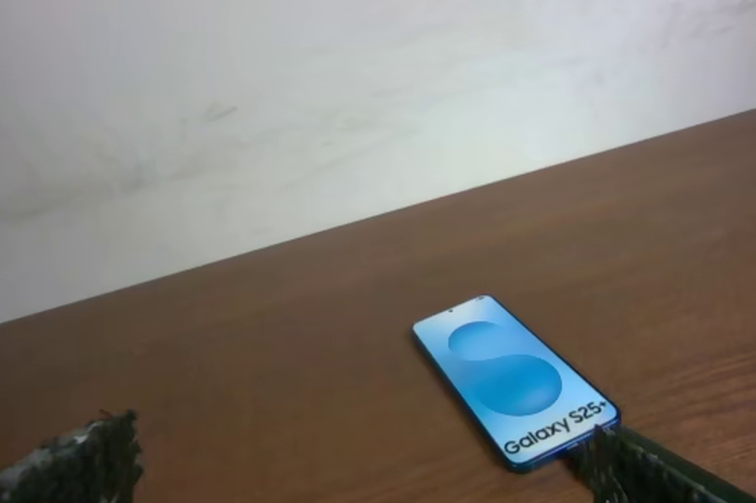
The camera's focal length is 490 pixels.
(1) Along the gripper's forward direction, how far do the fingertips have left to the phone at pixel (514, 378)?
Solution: 19.5cm
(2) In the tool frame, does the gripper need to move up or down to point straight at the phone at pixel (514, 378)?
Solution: down
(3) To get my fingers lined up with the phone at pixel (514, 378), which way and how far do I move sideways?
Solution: 9.6cm to the right
